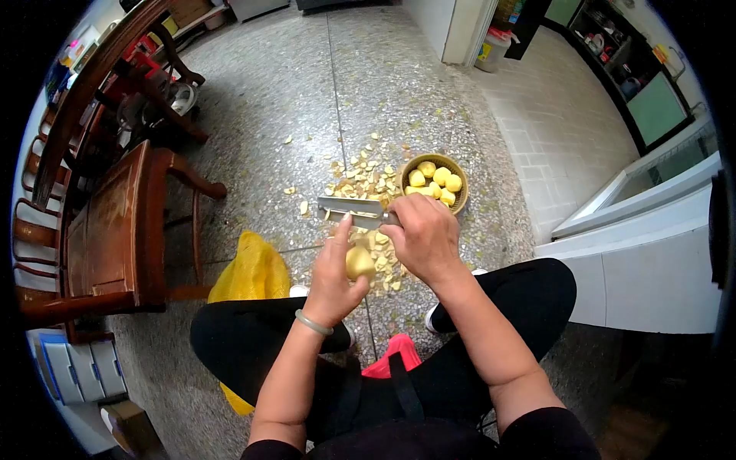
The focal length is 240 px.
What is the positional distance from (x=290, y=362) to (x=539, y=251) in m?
0.785

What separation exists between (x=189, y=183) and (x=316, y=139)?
484 millimetres

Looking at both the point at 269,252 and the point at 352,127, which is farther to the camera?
the point at 352,127

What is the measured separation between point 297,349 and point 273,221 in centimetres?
55.2

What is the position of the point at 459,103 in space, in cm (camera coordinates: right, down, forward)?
(36.3, -51.9, 81.1)

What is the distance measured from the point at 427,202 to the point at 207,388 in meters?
1.106

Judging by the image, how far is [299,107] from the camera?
0.825 meters

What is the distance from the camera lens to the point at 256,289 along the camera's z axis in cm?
57.5

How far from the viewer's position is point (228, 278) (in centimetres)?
60.4

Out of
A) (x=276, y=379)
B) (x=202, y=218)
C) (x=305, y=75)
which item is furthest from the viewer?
(x=305, y=75)

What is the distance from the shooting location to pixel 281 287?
0.646m

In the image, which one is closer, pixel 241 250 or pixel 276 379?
pixel 276 379

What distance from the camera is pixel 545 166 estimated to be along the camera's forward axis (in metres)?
0.790

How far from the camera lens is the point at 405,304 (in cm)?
67.8

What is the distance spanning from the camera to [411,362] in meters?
0.528

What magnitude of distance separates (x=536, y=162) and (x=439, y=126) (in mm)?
461

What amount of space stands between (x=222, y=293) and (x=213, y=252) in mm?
234

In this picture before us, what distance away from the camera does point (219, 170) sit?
792 millimetres

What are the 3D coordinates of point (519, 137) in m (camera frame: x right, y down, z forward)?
(0.657, -0.409, 0.826)

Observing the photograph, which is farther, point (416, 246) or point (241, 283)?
point (241, 283)

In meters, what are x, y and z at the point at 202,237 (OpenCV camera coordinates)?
(-0.656, 0.026, 0.743)

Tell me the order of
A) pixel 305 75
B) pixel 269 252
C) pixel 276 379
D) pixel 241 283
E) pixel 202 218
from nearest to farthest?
pixel 276 379
pixel 241 283
pixel 269 252
pixel 202 218
pixel 305 75

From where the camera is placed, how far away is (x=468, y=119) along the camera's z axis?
79.6cm
